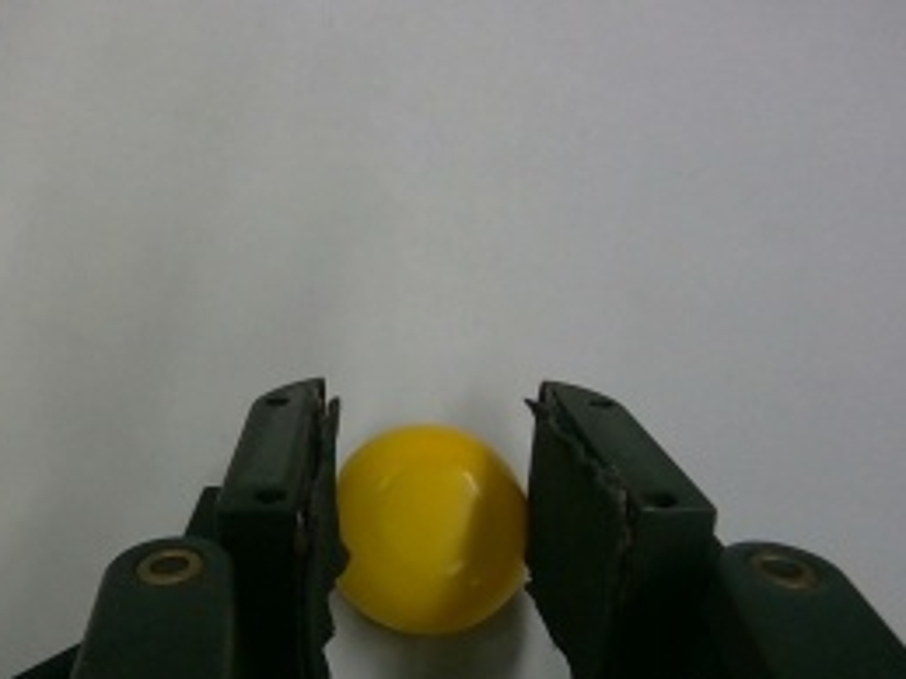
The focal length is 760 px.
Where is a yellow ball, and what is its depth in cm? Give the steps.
Location: (428, 488)
Edge pixels: (433, 428), (433, 631)
Size in pixels = 631 - 428 = 203 px
Real size ≈ 2.4 cm
Depth = focal length * real size / size in pixels = 760 * 2.4 / 203 = 9.0 cm
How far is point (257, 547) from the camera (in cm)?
7.2
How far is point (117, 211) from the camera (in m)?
0.140
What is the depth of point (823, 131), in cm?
14.8
